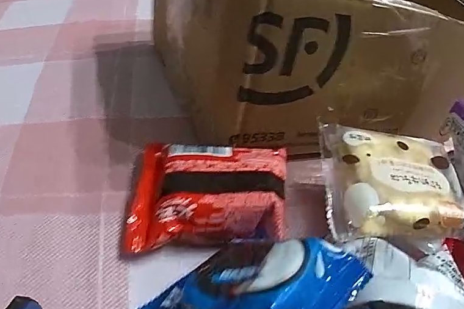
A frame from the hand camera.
[INFO] gripper opening for the red snack packet at 194,194: 2.3 in
[INFO] length of the red snack packet at 194,194: 3.3 in
[INFO] depth of the cardboard box at 278,31: 7.1 in
